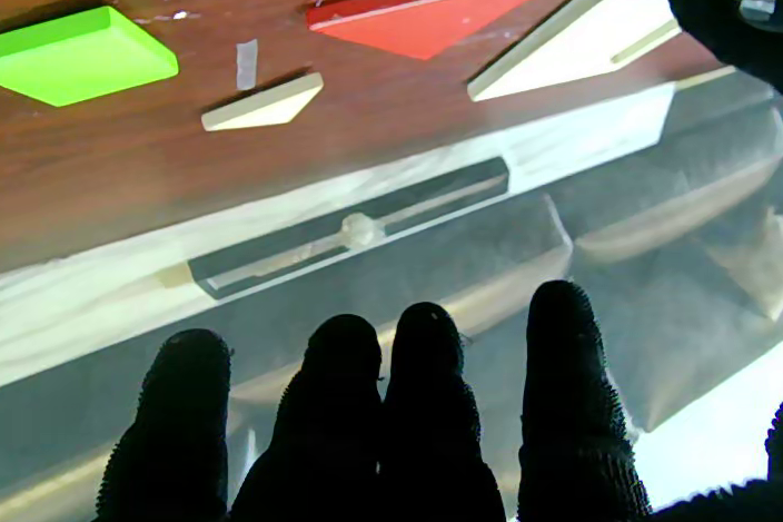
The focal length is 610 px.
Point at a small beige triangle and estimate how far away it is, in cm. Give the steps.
Pixel: (263, 105)
Endpoints: (209, 131), (322, 89)
Span in pixels = √((322 - 209)² + (131 - 89)²) = 121 px
Real span ≈ 6.5 cm
Distance = focal length · real span / span in pixels = 610 · 6.5 / 121 = 32.8 cm
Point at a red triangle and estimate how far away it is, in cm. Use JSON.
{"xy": [443, 5], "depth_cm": 27.0}
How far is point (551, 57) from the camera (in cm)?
43.4
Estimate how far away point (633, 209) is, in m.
0.815
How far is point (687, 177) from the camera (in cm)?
86.2
